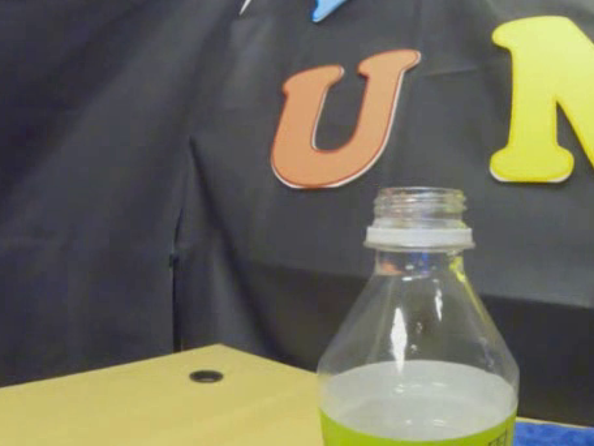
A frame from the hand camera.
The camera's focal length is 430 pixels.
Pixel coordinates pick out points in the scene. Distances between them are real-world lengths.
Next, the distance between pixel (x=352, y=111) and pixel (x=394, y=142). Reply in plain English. Straight line: 14.0 centimeters.
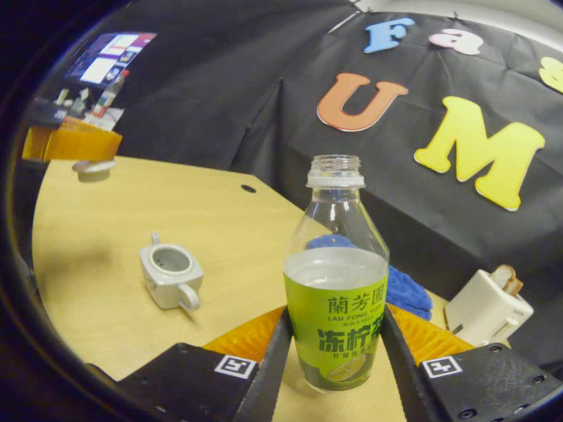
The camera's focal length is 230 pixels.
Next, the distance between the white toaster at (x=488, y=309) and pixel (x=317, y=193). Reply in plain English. Straight line: 42.9 centimeters.
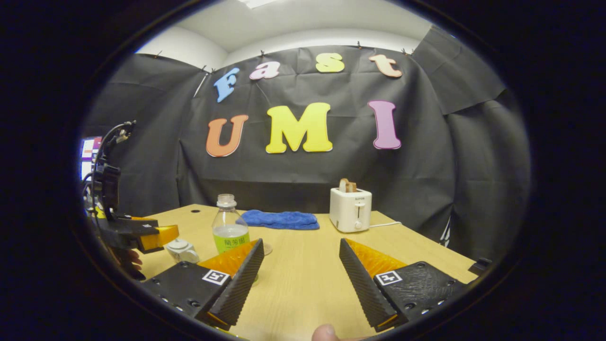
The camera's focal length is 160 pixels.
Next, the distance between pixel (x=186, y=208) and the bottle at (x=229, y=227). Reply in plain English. Straight line: 85.0 centimeters.
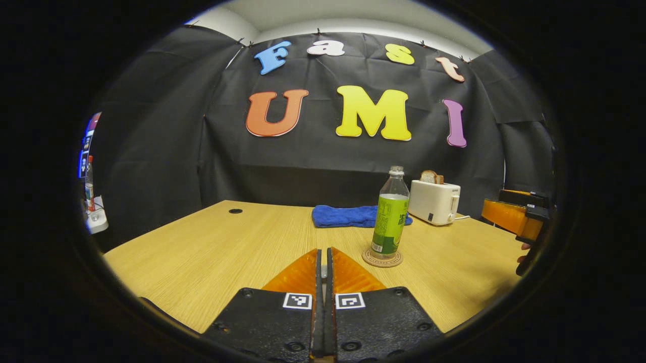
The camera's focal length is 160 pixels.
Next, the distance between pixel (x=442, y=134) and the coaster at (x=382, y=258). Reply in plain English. Straight line: 76.5 centimeters.
